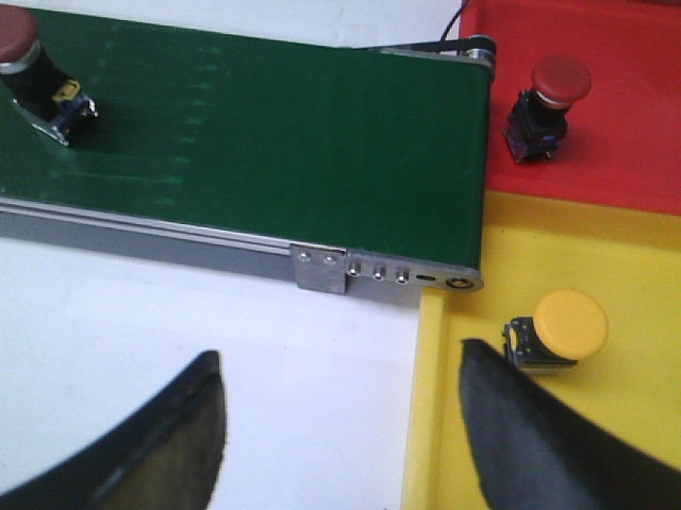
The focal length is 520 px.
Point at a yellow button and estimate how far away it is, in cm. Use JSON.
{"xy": [570, 323], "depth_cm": 27.6}
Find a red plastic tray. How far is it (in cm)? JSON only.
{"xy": [618, 158], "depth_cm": 40.8}
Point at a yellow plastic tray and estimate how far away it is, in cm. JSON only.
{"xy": [545, 244], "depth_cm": 37.8}
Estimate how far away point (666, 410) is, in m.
0.33
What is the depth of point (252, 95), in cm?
34.8
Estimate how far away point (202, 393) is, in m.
0.10
